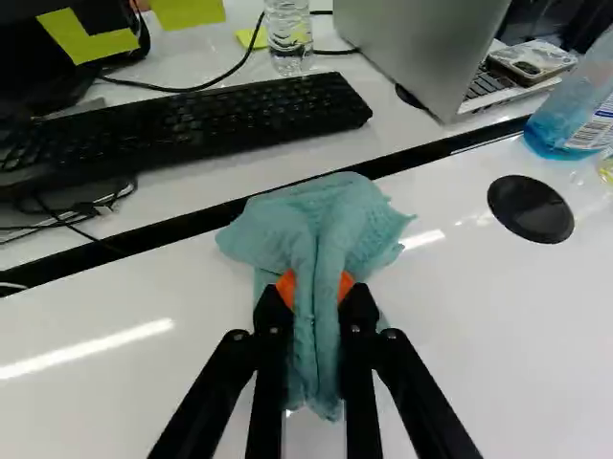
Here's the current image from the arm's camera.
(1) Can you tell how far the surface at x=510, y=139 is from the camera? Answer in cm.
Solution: 29.8 centimetres
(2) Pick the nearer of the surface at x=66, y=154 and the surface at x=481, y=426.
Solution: the surface at x=481, y=426
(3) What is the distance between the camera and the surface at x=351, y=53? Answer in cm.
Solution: 38.6 centimetres
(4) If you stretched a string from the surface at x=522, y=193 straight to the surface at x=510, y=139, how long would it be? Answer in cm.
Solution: 9.5 centimetres
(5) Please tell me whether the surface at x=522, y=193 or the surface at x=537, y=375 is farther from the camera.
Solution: the surface at x=522, y=193
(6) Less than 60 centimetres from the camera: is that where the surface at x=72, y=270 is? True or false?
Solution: true
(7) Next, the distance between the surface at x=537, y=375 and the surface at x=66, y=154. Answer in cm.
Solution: 48.7 centimetres
